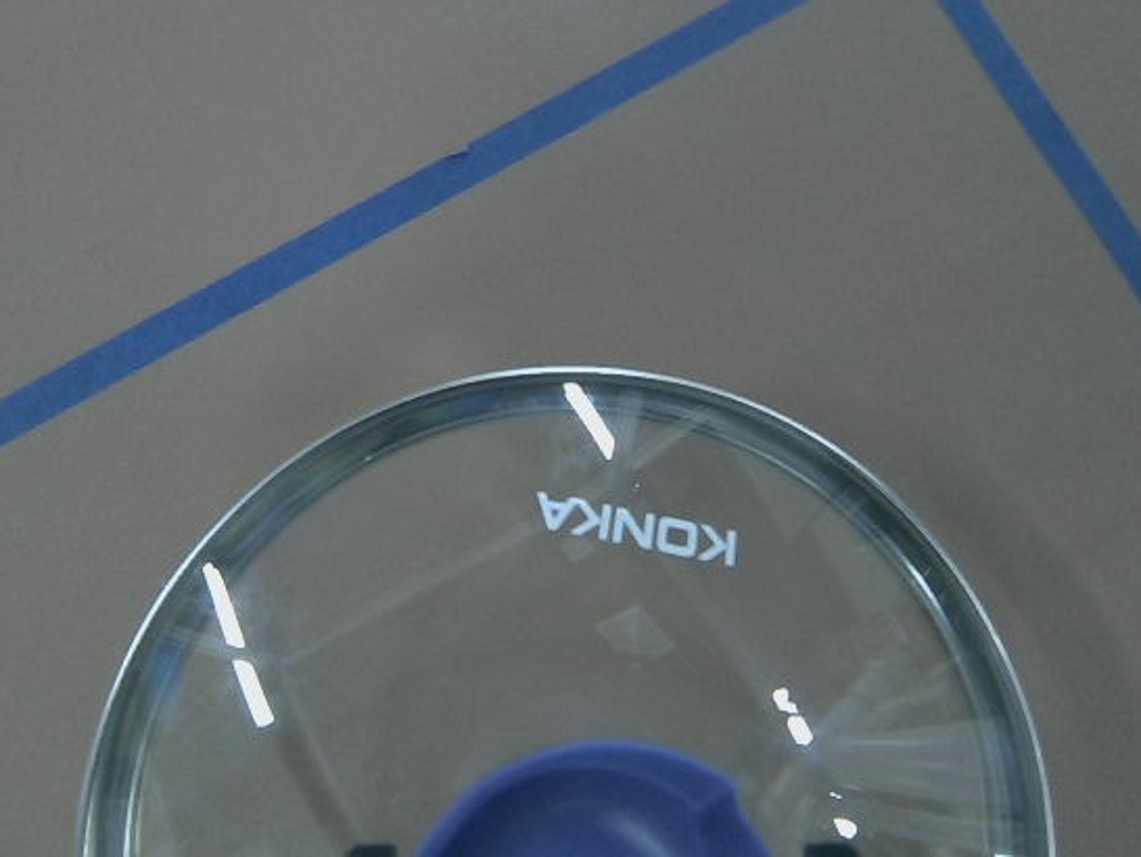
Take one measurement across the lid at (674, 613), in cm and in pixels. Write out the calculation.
Physical size ~ 17.0 cm
Edges: (151, 613), (981, 613)
Apparent size = 981 - 151 = 830 px
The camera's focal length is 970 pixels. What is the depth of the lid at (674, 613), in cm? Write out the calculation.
Distance = focal length * physical size / apparent size = 970 * 17.0 / 830 = 19.9 cm
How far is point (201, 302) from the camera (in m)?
0.237
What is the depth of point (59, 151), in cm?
24.0
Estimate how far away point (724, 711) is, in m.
0.211
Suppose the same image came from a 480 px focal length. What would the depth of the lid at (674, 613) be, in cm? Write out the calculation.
Distance = focal length * physical size / apparent size = 480 * 17.0 / 830 = 9.8 cm
